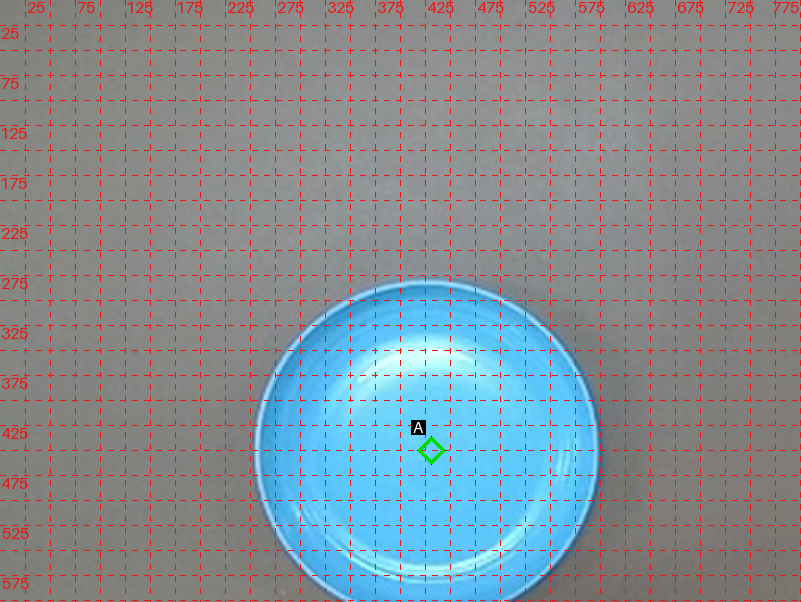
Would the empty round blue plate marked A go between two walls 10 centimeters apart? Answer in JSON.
{"result": false}

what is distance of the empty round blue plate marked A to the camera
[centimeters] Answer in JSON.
{"result_cm": 62}

